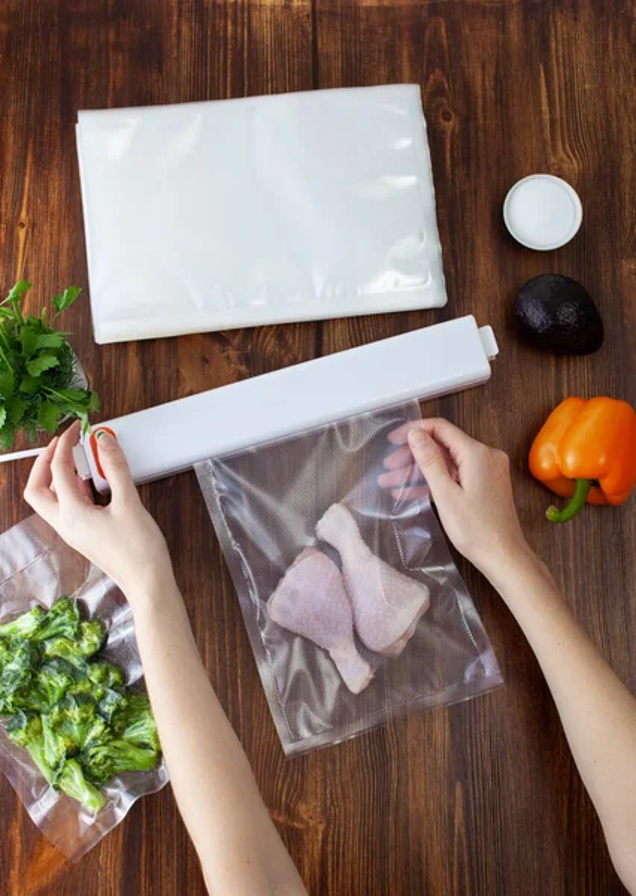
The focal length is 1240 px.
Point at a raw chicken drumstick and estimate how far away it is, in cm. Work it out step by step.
Position in the image: (373, 587)
Opposite edges: (329, 508), (405, 645)
Size in the image = sqrt((405 - 329)^2 + (645 - 508)^2) = 157 px
True size ≈ 13.6 cm
Distance = focal length * true size / size in the image = 1240 * 13.6 / 157 = 107.4 cm
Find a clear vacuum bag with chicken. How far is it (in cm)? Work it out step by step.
Position in the image: (344, 581)
Opposite edges: (287, 438), (397, 713)
Size in the image = sqrt((397 - 287)^2 + (713 - 438)^2) = 296 px
True size ≈ 25.7 cm
Distance = focal length * true size / size in the image = 1240 * 25.7 / 296 = 107.7 cm
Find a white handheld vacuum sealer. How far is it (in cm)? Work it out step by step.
Position in the image: (296, 400)
Opposite edges: (78, 463), (496, 344)
Size in the image = sqrt((496 - 78)^2 + (463 - 344)^2) = 435 px
True size ≈ 37.5 cm
Distance = focal length * true size / size in the image = 1240 * 37.5 / 435 = 106.9 cm
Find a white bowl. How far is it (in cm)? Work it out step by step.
Position in the image: (542, 212)
Opposite edges: (506, 199), (580, 226)
Size in the image = sqrt((580 - 506)^2 + (226 - 199)^2) = 79 px
True size ≈ 6.9 cm
Distance = focal length * true size / size in the image = 1240 * 6.9 / 79 = 108.3 cm
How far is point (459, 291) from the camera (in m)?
1.12
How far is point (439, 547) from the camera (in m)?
1.08
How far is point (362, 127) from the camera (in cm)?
110.5
